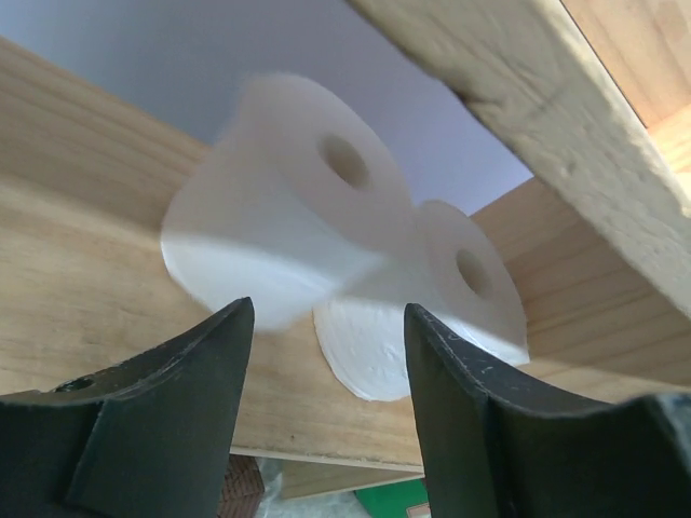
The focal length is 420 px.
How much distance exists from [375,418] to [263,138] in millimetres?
205

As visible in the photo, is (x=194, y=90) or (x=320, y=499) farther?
(x=320, y=499)

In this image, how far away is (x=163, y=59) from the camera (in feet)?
1.160

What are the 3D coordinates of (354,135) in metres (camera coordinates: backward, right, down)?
(-0.242, 0.006, -0.072)

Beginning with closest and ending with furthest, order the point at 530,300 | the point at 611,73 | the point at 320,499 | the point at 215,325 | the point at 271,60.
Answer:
the point at 215,325, the point at 611,73, the point at 530,300, the point at 271,60, the point at 320,499

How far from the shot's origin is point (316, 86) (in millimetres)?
240

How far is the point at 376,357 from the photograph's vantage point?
0.876 feet

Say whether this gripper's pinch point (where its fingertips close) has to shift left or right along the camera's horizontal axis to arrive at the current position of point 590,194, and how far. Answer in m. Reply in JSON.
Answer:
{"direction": "right", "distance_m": 0.049}

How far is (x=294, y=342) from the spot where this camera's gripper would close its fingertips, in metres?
0.136

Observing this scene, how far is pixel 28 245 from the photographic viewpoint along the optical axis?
196mm

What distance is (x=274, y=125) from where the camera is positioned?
0.195 m

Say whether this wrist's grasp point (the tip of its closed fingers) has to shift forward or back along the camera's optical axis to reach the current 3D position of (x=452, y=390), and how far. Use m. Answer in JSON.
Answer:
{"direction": "back", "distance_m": 0.064}

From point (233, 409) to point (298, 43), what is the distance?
32.6 cm

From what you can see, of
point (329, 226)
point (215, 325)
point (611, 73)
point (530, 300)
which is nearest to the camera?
point (215, 325)

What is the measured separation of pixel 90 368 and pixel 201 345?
125 mm

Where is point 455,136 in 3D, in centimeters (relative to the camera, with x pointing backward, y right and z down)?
(-44.6, 11.7, -13.3)

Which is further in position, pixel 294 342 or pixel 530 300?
pixel 530 300

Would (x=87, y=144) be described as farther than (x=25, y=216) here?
Yes

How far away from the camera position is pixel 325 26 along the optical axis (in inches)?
13.74

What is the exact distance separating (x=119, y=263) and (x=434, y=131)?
335mm

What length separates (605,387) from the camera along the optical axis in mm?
254

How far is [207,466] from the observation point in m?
0.104

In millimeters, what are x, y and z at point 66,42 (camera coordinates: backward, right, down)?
(-330, -219, -173)

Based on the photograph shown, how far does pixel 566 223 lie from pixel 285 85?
0.219 metres

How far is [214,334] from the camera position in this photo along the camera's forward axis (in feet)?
0.358

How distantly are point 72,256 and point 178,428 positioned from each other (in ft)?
0.535

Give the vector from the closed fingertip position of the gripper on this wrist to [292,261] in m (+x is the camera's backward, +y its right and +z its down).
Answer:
(-0.060, -0.020, -0.018)
